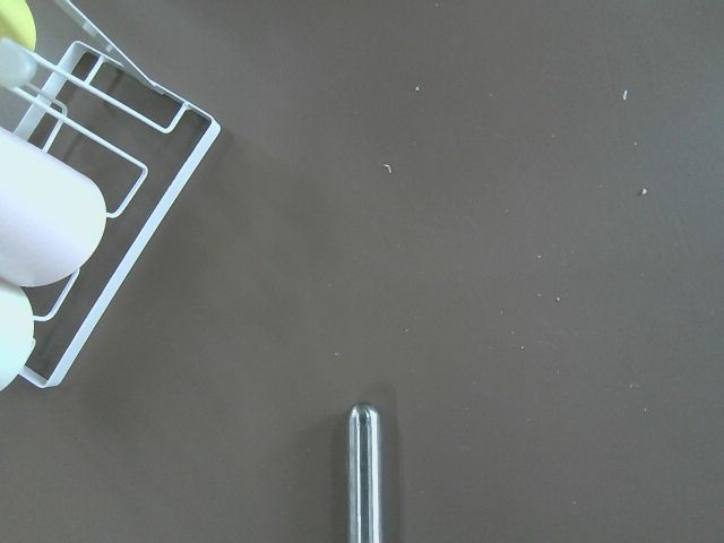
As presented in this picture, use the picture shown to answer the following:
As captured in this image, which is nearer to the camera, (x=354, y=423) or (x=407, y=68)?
(x=354, y=423)

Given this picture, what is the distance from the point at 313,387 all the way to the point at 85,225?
173mm

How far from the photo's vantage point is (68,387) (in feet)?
1.221

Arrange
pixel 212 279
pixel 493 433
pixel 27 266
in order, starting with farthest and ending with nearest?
1. pixel 212 279
2. pixel 493 433
3. pixel 27 266

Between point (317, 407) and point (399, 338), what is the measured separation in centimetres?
7.3

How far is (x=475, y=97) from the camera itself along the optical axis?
36.8 cm

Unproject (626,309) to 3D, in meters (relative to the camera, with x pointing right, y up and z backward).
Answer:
(0.174, -0.023, -0.346)

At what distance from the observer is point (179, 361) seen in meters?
0.367

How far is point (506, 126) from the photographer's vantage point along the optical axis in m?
0.365

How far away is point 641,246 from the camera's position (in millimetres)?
349

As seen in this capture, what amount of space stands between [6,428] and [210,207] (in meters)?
0.215

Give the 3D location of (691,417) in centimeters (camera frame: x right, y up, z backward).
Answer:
(21.1, -9.2, -33.7)

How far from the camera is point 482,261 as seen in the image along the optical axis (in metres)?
0.357

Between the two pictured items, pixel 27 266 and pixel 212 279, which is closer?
pixel 27 266

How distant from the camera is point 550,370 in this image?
347 mm

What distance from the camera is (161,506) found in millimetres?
358

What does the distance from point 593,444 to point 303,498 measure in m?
0.193

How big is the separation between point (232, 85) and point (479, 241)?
0.689ft

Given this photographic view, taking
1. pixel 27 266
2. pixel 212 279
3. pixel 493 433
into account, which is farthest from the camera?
pixel 212 279

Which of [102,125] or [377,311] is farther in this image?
[102,125]

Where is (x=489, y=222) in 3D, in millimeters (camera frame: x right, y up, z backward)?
(86, 36, -359)

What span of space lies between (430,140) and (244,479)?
0.265 metres

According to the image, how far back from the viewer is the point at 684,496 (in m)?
0.332
